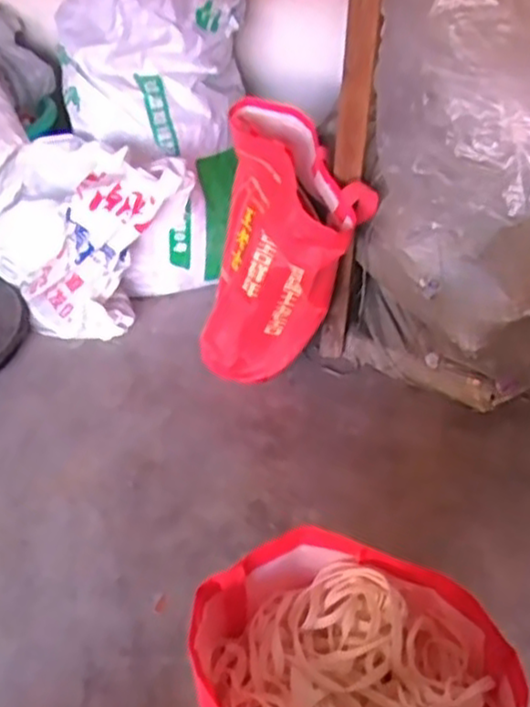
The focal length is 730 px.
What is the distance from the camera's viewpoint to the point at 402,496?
113.1 cm

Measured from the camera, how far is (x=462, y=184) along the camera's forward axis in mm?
1060

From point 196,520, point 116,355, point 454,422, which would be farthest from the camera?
point 116,355

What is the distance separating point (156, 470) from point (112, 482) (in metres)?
0.071

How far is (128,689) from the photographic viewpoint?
898mm

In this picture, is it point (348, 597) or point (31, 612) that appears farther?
point (31, 612)

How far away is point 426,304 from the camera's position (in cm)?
114.8

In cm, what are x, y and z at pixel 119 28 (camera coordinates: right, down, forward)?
(-24.3, -54.4, 122.4)

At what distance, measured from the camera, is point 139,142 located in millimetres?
1347

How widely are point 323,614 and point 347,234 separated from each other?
1.951ft

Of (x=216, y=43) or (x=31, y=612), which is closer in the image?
(x=31, y=612)

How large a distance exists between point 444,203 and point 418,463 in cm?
41.5

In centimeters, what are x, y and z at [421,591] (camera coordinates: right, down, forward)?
(14.3, 21.6, 66.6)

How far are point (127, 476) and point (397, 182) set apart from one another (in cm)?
62.1

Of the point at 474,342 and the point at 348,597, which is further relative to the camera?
the point at 474,342

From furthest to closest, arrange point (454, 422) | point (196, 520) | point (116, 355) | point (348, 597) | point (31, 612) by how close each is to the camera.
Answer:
point (116, 355) → point (454, 422) → point (196, 520) → point (31, 612) → point (348, 597)

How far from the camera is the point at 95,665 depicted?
92.6 centimetres

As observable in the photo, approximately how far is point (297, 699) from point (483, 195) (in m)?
0.735

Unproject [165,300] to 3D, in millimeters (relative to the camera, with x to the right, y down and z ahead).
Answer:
(-210, -113, 1547)

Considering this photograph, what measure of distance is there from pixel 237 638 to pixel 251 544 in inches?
14.35

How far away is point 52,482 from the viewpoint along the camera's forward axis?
3.781 feet

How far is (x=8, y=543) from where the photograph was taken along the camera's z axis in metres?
1.061

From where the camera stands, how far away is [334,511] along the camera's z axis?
110.1cm
